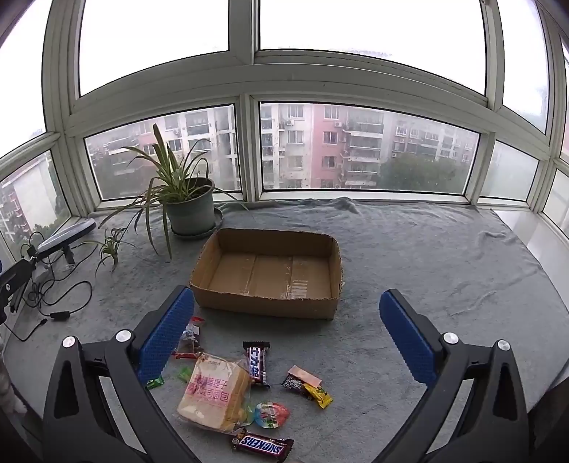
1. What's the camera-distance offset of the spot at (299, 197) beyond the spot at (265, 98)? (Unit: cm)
17.3cm
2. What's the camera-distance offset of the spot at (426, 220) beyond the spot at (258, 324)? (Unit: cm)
25.2cm
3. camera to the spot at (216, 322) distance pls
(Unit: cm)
36.1cm
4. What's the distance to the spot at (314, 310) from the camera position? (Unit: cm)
34.7cm
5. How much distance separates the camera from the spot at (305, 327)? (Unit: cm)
35.6cm
